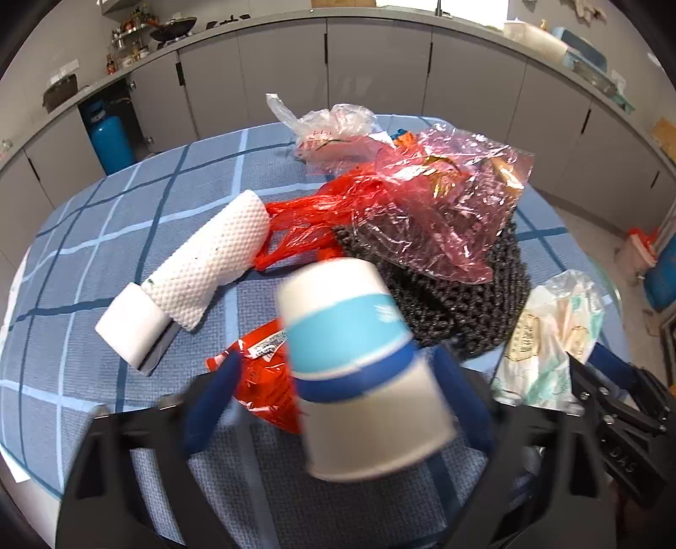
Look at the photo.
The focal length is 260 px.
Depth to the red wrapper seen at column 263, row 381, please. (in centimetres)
Looks like 13.6 cm.

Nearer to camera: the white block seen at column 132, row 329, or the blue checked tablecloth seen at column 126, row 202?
It's the white block.

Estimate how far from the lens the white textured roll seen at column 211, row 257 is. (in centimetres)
16.1 cm from the camera.

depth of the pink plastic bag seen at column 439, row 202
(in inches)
5.7 in or so.

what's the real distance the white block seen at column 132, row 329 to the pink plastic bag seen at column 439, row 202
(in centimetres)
My estimate is 21.9 cm.

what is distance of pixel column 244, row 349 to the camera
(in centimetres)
Pixel column 244, row 349 sits about 14.7 cm away.

